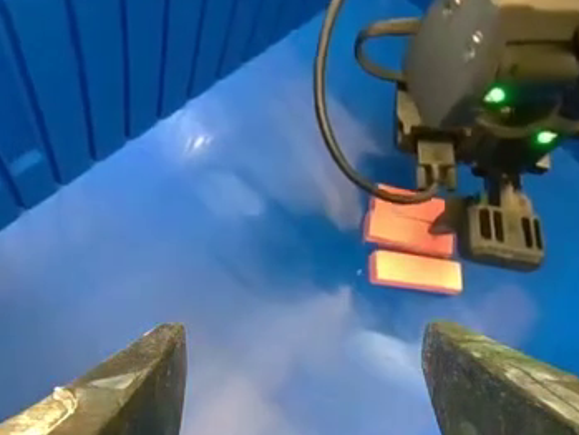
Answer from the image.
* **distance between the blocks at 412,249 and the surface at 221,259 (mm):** 122
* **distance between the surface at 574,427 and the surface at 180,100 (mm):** 337
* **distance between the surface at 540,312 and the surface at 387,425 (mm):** 137
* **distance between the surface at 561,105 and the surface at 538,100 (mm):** 17
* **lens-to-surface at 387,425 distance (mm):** 317
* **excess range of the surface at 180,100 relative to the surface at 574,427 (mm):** 301
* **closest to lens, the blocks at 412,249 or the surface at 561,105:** surface at 561,105
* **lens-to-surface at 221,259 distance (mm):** 338
